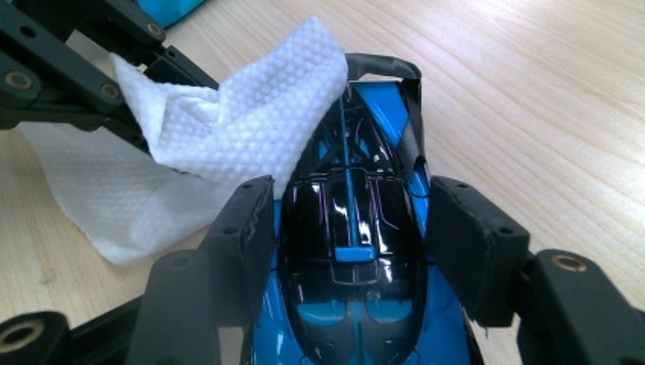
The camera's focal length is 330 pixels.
- the toy car seen at (353, 251) distance to camera: 8.3 cm
- the toy car seen at (353, 251) / the surface at (413, 142) distance: 4.6 cm
- the surface at (528, 163) observed depth: 15.1 cm
- camera-to-surface at (484, 38) distance: 19.9 cm
- line length the surface at (87, 272) to the surface at (196, 241): 4.6 cm
- Distance (the surface at (64, 234), the surface at (67, 256)): 1.0 cm
- the surface at (196, 241) depth: 12.1 cm
- 3D distance between the surface at (528, 163) and the surface at (484, 38): 9.2 cm
